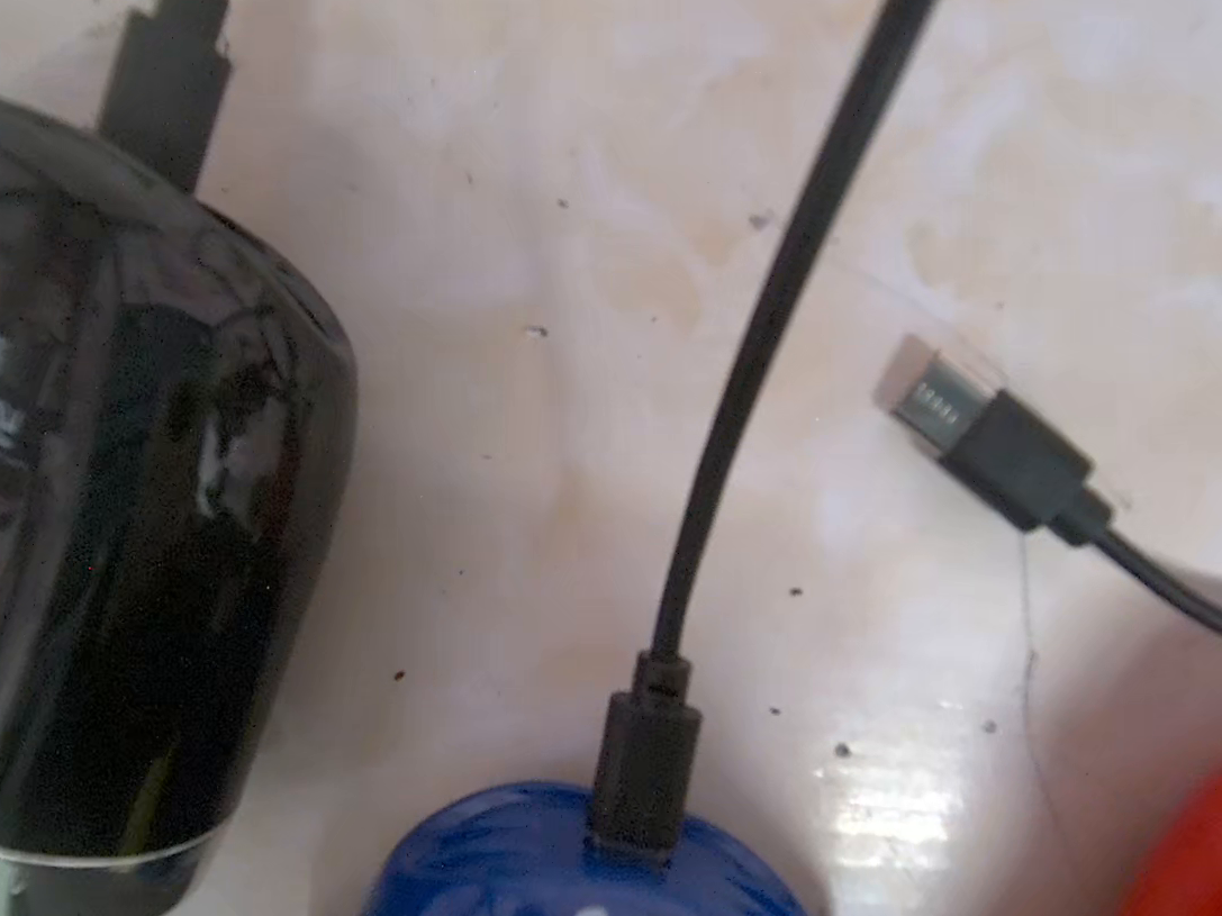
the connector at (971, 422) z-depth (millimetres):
83
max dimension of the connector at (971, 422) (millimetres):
28
